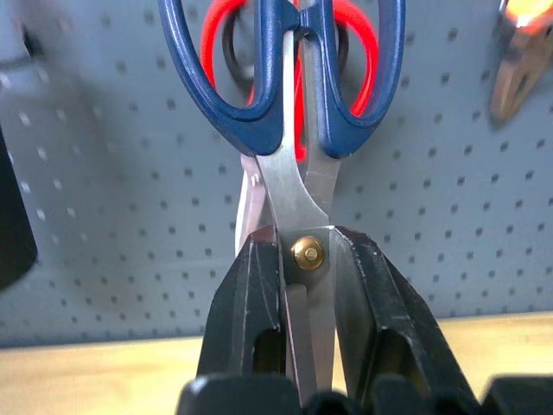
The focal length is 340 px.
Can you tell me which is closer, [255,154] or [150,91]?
[255,154]

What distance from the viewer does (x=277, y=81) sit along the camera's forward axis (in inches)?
3.68

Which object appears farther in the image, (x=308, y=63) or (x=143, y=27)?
(x=143, y=27)

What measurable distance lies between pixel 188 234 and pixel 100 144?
0.302ft

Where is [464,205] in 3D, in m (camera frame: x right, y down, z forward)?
(0.143, -0.003, 0.257)

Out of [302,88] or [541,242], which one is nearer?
[302,88]

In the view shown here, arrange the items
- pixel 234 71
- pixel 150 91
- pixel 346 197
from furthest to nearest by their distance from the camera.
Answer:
1. pixel 346 197
2. pixel 150 91
3. pixel 234 71

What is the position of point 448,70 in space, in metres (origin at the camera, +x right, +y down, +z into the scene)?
(0.103, -0.083, 0.202)

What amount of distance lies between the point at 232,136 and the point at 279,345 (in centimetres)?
5.5

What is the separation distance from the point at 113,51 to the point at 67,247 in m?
0.175

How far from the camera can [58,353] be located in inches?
13.52

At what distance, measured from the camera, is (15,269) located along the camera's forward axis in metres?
0.198

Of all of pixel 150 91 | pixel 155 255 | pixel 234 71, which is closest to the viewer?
pixel 234 71

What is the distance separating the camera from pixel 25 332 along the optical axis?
355 millimetres

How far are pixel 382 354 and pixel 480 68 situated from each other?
204mm

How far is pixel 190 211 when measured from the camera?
10.29 inches

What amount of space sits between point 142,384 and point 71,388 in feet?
0.223

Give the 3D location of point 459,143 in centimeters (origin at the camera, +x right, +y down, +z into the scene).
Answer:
(12.3, -4.5, 22.8)

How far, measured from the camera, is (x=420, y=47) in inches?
7.69

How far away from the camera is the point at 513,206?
10.14 inches

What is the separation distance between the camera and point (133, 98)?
21.5 cm

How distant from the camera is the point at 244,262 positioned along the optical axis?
0.078m

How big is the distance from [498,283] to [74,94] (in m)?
0.368
